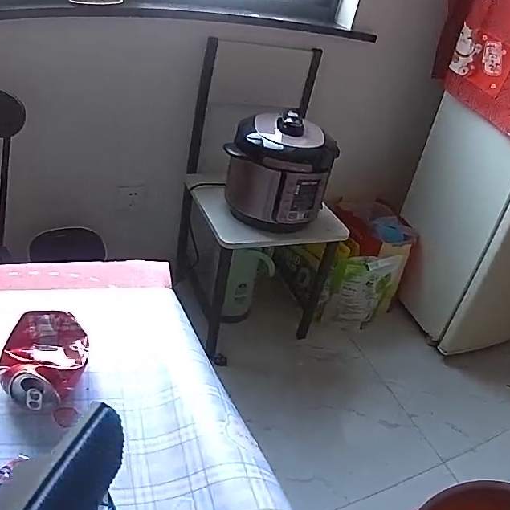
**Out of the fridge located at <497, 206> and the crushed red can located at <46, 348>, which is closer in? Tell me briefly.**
The crushed red can is in front.

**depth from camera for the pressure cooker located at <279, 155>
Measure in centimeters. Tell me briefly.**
115.0 cm.

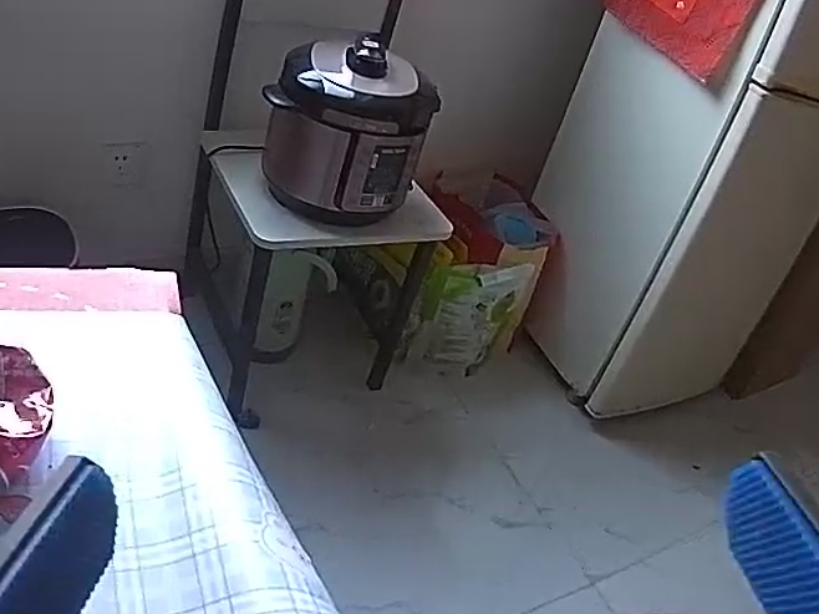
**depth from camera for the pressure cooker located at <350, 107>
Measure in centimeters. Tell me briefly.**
116.4 cm.

